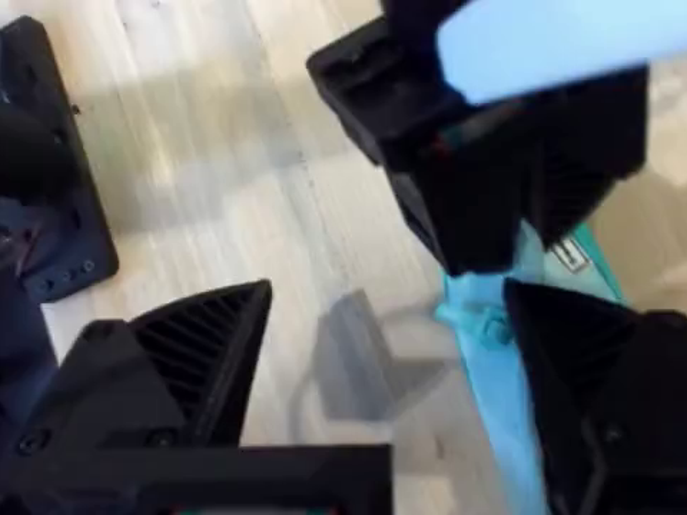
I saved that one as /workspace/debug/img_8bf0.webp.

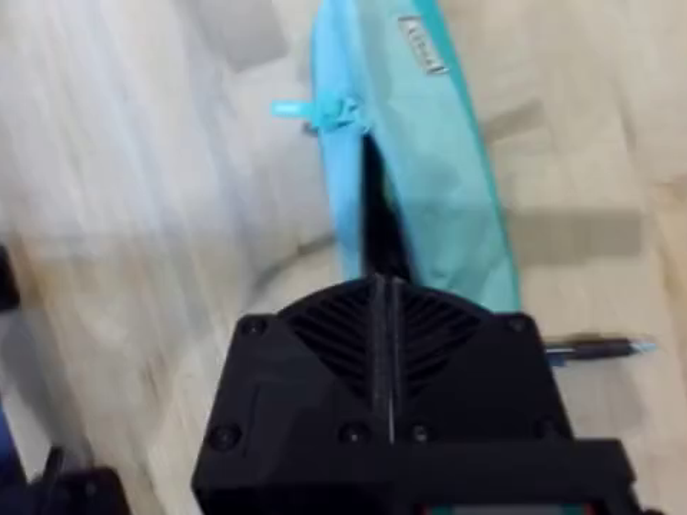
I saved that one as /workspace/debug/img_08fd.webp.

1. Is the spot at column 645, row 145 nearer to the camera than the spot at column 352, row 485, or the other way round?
spot at column 352, row 485
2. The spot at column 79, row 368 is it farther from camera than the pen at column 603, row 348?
Yes
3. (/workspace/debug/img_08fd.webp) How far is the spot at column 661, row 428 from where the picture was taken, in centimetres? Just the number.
31.3
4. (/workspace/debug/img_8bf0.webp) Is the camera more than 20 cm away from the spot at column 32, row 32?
Yes
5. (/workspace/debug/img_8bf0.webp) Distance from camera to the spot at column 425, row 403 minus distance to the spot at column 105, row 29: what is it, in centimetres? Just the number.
-7.3
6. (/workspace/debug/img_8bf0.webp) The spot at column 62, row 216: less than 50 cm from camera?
Yes
